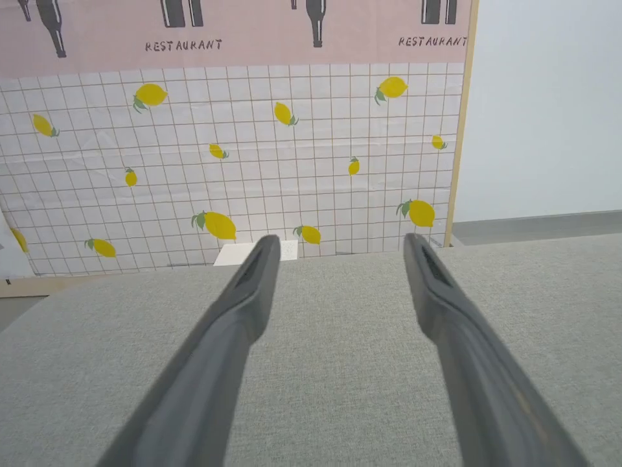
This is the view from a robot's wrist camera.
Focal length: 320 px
The lemon-patterned backdrop at pixel column 210, row 149 appears at a camera distance of 0.836 meters.
Seen from the camera, pixel column 184, row 157 lies at a depth of 0.844 meters.
The range from the camera to pixel column 442, row 286 is 0.088 meters.
The real-world distance between the lemon-patterned backdrop at pixel column 210, row 149 and pixel column 89, row 271 is approximately 0.544 meters.
The scene depth at pixel column 89, row 271 is 0.988 meters.
Straight-line distance, pixel column 442, row 286 to pixel column 184, row 157: 0.867 meters.
